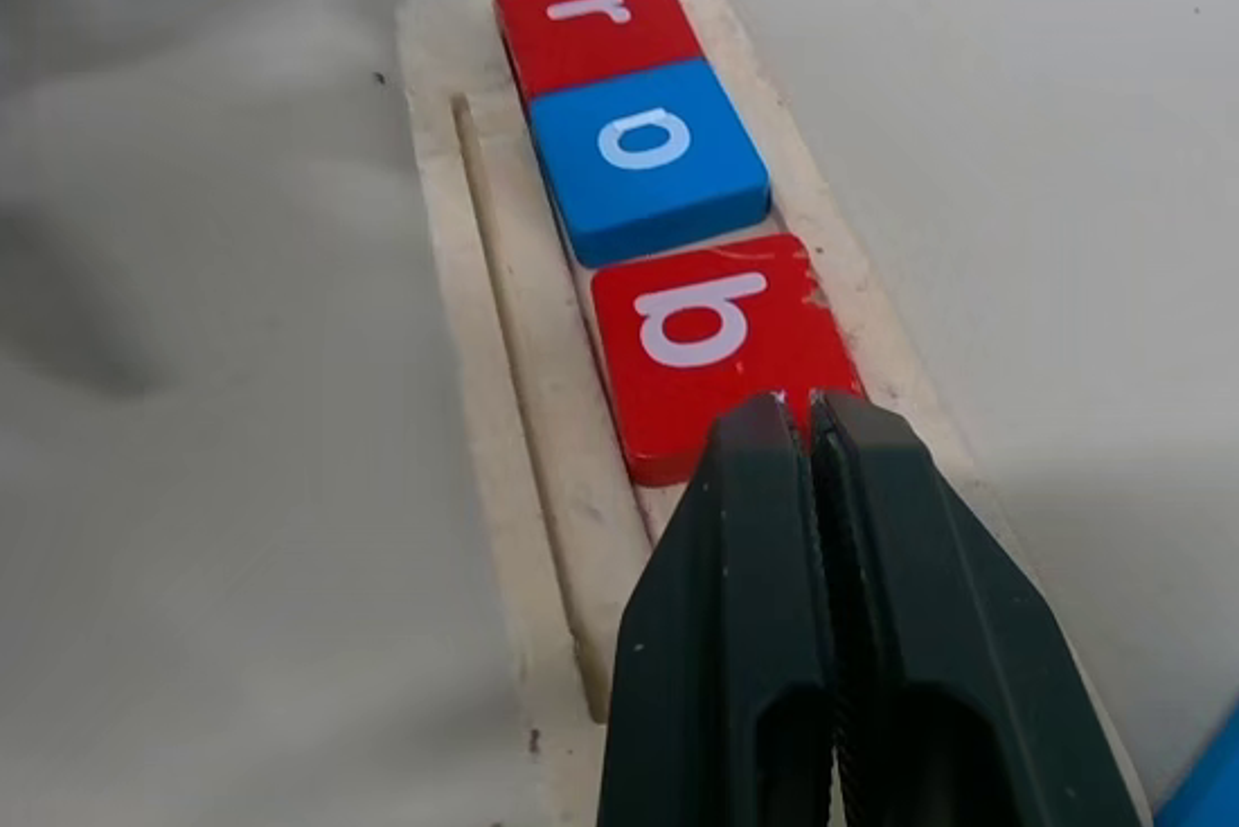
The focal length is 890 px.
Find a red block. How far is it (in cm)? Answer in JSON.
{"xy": [717, 325], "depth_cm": 11.7}
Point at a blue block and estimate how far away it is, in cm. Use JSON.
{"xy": [654, 163], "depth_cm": 13.5}
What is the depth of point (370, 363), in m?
0.127
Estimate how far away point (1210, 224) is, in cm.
13.7
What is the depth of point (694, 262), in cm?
12.3
